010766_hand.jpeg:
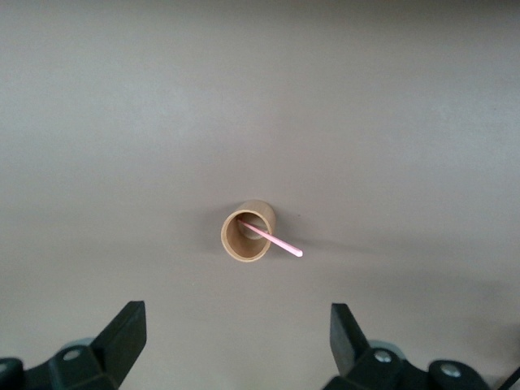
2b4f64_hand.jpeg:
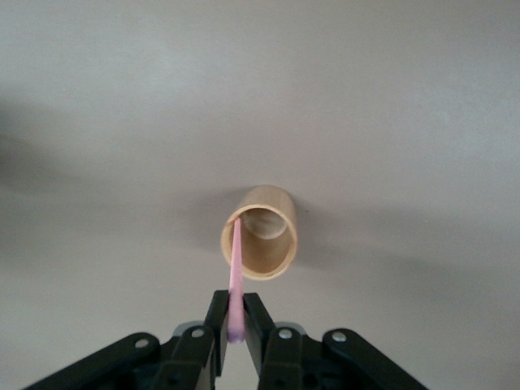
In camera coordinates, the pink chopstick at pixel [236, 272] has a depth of 18.2 cm.
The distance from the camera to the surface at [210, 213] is 45.9 cm.
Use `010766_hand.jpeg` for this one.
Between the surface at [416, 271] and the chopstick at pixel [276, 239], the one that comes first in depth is the chopstick at pixel [276, 239].
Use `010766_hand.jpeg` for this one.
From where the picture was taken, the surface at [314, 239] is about 60.9 cm away.
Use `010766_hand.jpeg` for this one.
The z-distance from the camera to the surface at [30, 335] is 69.1 cm.
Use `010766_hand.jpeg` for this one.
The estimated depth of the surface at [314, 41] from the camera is 55.7 cm.
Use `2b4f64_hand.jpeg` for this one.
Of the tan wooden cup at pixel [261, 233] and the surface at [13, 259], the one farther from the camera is the surface at [13, 259].
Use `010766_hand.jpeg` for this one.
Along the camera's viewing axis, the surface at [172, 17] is 57.2 cm out.
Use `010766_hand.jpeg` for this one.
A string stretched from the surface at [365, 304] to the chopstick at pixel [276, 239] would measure 28.6 cm.
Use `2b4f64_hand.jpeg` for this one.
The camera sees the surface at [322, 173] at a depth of 43.2 cm.
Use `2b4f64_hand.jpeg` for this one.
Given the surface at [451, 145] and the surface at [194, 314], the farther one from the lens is the surface at [194, 314].
